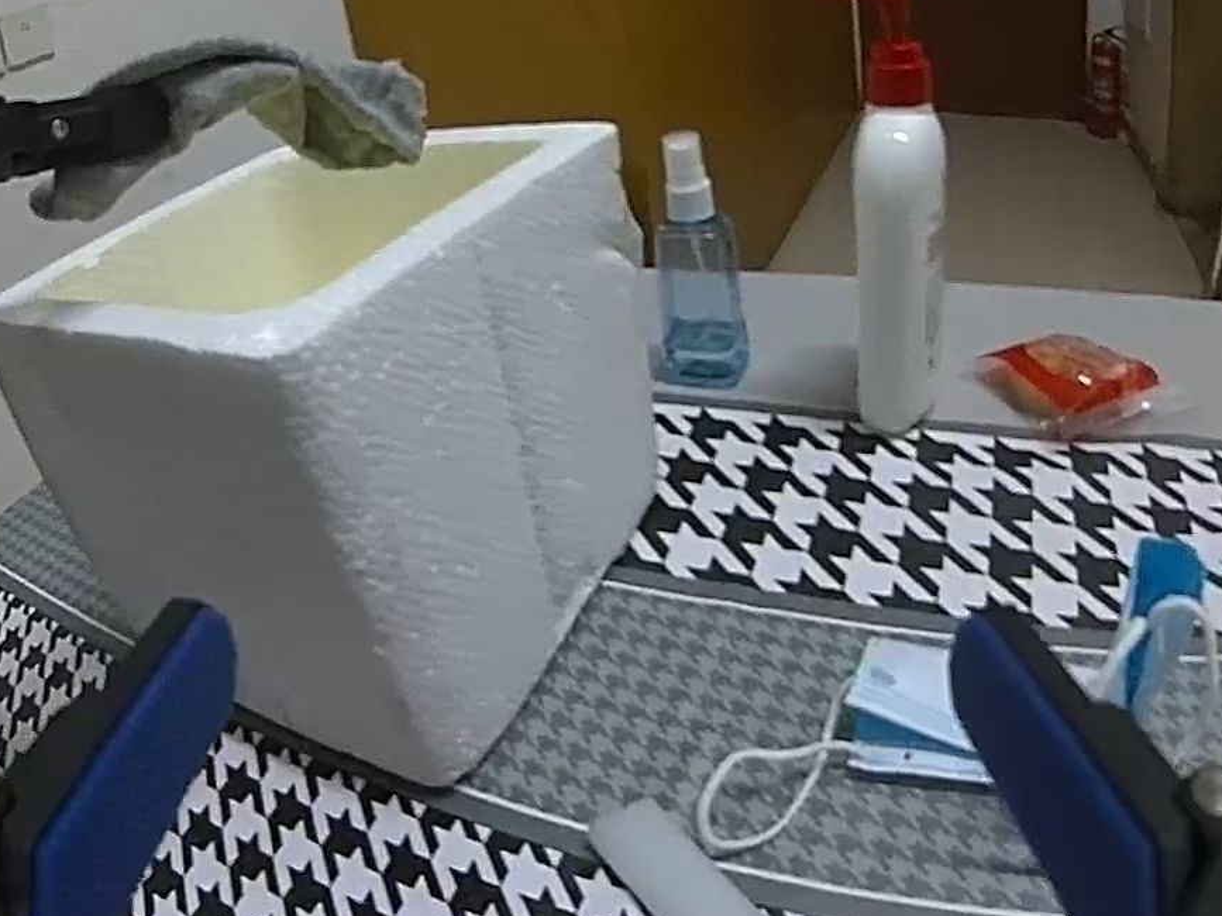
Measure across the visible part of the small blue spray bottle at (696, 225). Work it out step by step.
Real span ≈ 13.2 cm
Edge pixels: (692, 131), (705, 386)
Span in the image = √((705 − 692)² + (386 − 131)²) = 255 px
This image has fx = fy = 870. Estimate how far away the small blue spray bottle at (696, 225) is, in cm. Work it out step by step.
Depth = focal length × real span / span in the image = 870 × 13.2 / 255 = 45.0 cm
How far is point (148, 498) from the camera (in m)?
0.231
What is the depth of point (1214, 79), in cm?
204.2
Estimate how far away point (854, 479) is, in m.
0.361
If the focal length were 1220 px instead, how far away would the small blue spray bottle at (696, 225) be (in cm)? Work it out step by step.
Depth = focal length × real span / span in the image = 1220 × 13.2 / 255 = 63.2 cm
